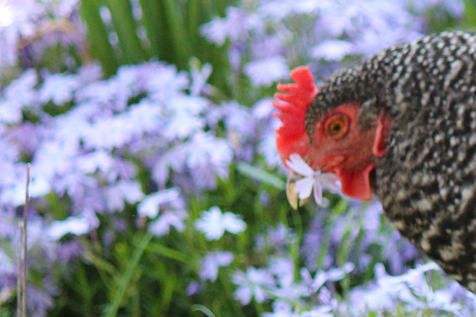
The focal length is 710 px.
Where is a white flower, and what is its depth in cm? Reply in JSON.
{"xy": [311, 179], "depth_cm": 29.1}
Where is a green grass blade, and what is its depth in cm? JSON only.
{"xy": [260, 175], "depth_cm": 36.9}
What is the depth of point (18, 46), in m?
0.453
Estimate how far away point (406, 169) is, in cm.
26.1
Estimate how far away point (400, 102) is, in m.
0.264
